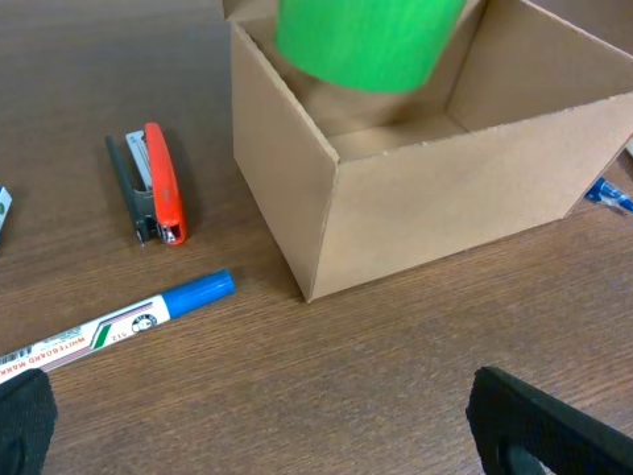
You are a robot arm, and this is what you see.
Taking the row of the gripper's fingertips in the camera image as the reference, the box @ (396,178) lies above it.
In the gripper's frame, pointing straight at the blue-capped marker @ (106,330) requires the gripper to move down.
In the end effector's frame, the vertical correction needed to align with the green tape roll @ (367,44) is 2.6 inches up.
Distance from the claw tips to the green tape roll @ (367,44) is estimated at 6.1 inches.
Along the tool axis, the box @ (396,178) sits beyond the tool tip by 3.9 inches.
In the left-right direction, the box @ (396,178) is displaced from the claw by 2.1 inches to the right.
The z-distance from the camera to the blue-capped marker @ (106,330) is 8.4 inches.
